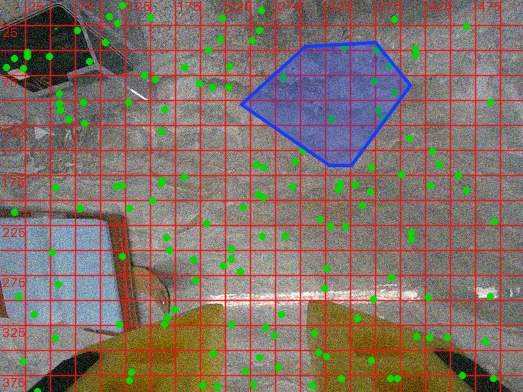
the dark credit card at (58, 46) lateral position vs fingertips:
left: 12.3 centimetres
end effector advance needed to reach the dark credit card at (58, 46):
14.1 centimetres
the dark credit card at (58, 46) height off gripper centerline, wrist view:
up: 7.3 centimetres
